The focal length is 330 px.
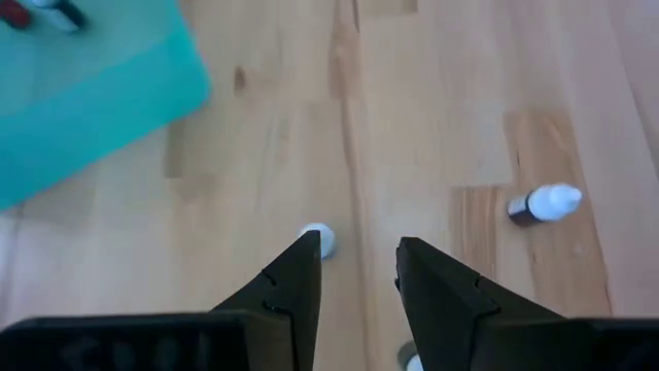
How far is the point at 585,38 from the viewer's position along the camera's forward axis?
228 millimetres

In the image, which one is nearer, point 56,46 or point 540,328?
point 540,328

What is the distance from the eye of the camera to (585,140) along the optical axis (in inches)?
8.26

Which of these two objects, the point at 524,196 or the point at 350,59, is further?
the point at 350,59

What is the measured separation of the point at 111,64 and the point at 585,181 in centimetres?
32.5

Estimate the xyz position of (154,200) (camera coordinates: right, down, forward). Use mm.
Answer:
(-112, 7, 209)

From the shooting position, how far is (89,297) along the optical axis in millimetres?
196

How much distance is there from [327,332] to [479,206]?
0.116 m

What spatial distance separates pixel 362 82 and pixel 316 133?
4.8 cm

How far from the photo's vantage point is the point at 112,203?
0.209 meters

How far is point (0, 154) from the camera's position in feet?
0.545

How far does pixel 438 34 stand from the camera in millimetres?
233

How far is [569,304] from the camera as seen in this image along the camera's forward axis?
18.6 centimetres

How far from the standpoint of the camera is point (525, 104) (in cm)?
21.7

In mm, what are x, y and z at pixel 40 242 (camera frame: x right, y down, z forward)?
(-181, 33, 205)

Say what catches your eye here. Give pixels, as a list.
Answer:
- white cap (325, 239)

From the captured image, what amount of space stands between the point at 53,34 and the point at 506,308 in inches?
12.88

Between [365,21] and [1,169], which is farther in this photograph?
[365,21]
